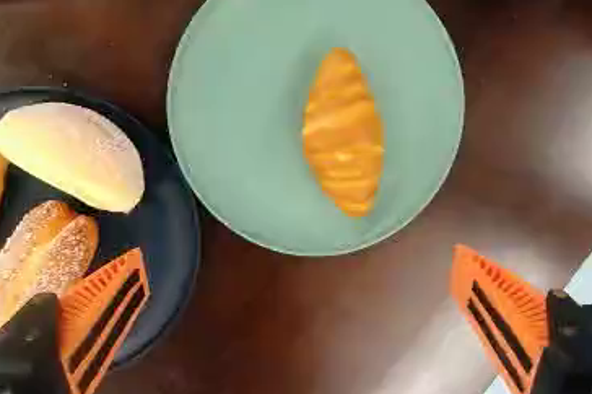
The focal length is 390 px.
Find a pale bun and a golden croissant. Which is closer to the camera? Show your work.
Pale bun: pixel (74, 157), depth ≈ 28.3 cm
Golden croissant: pixel (343, 131), depth ≈ 31.7 cm
Comparison: 28.3 < 31.7
Closer to the camera: pale bun
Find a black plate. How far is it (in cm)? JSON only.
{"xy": [179, 292], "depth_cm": 34.9}
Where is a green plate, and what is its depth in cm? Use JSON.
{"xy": [235, 171], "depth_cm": 33.6}
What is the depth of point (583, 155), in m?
0.373
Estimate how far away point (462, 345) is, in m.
0.384
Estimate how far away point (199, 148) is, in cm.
33.2
